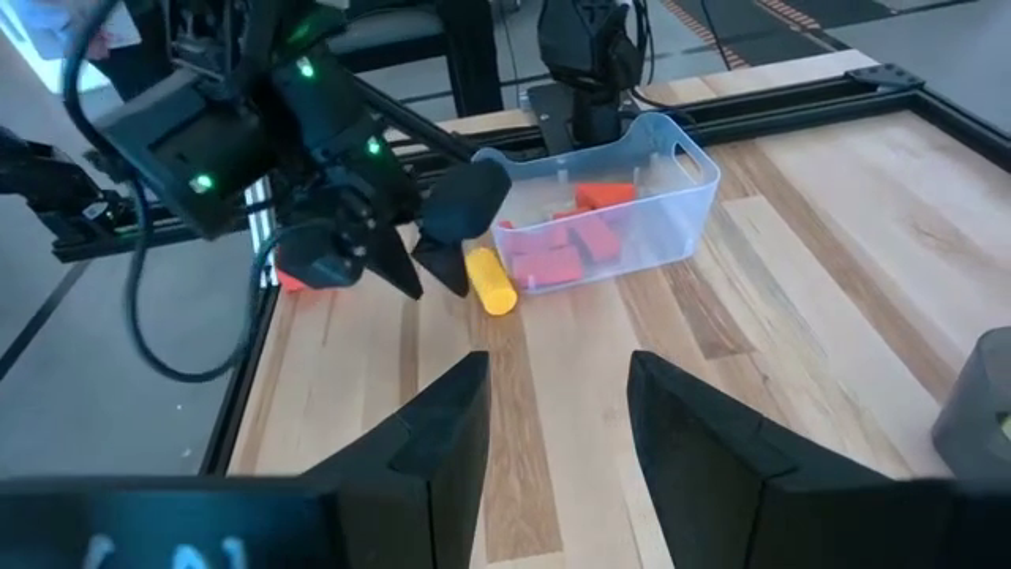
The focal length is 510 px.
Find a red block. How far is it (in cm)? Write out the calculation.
Position in the image: (548, 267)
Edge pixels: (512, 274), (580, 261)
Size in pixels = √((580 − 512)² + (274 − 261)²) = 69 px
Actual size ≈ 5.9 cm
Distance from the camera = focal length × actual size / size in pixels = 510 × 5.9 / 69 = 43.6 cm
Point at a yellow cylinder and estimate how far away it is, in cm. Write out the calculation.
Position in the image: (493, 285)
Edge pixels: (475, 250), (506, 311)
Size in pixels = √((506 − 475)² + (311 − 250)²) = 68 px
Actual size ≈ 6.1 cm
Distance from the camera = focal length × actual size / size in pixels = 510 × 6.1 / 68 = 45.8 cm
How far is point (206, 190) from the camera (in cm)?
27.3
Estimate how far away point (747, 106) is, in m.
0.614
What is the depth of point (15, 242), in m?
2.248
